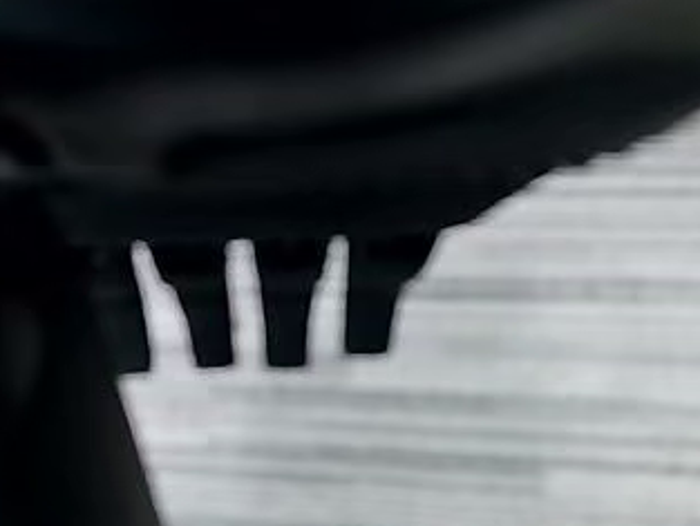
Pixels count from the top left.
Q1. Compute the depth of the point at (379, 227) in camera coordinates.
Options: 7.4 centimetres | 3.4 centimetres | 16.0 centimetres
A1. 7.4 centimetres

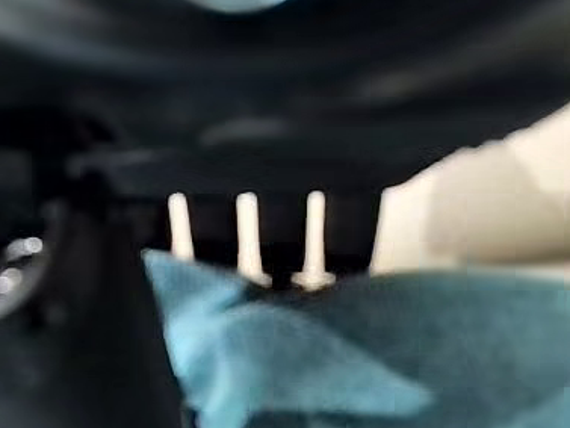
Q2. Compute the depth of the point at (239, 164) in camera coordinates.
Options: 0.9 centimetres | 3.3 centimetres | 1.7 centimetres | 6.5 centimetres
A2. 6.5 centimetres

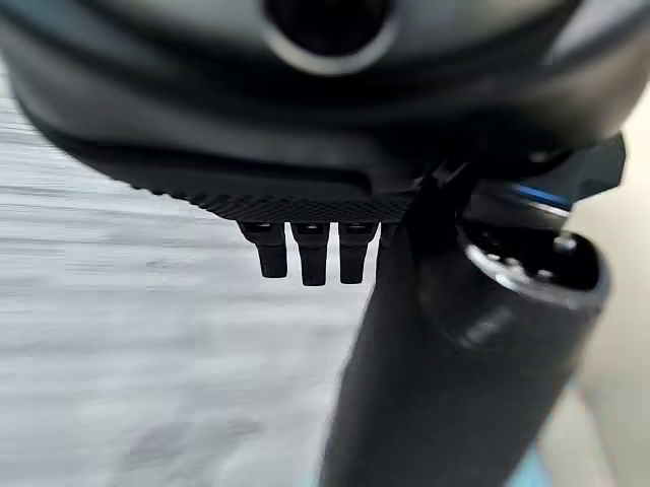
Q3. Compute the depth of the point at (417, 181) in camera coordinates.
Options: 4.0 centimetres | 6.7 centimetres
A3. 6.7 centimetres

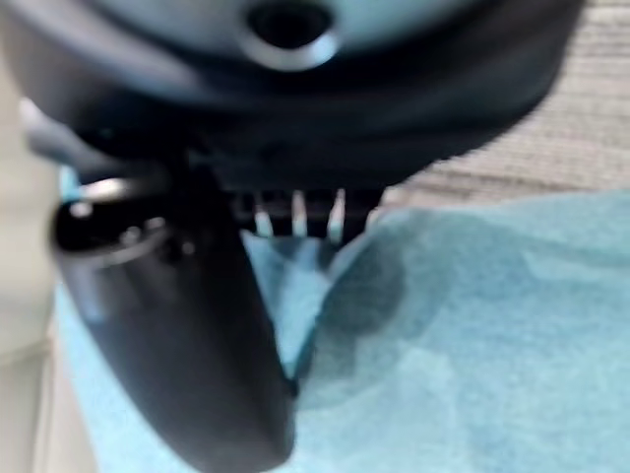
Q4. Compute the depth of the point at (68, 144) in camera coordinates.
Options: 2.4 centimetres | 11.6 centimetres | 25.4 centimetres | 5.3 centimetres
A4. 5.3 centimetres

